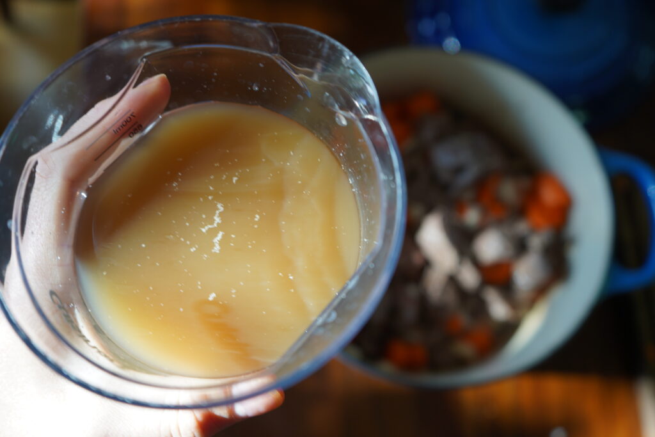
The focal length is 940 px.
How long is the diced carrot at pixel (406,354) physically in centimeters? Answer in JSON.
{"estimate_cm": 3.0}

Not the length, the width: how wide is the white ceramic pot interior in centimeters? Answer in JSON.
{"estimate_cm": 21.2}

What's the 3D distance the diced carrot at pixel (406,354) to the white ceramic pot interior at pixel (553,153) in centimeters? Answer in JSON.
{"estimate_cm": 17.6}

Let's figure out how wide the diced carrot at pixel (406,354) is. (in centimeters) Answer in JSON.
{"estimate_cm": 1.8}

